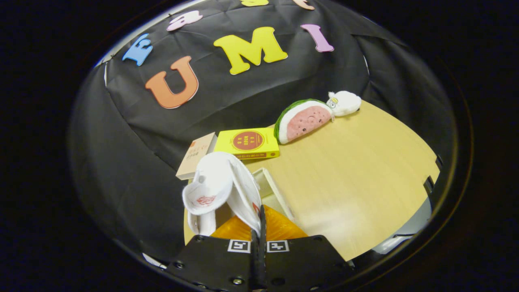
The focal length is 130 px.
If you measured the yellow carton with a tape, what would you get along its longest side? No need to be exact.
Answer:
approx. 10 inches
Could you tell me how far apart the watermelon toy at (307, 114) and the yellow carton at (251, 143) really are? No need to be exact.
Answer:
approx. 11 inches
Work out how far the watermelon toy at (307, 114) is from the camera's viewpoint. No need to be exact.
Answer:
approx. 20 inches
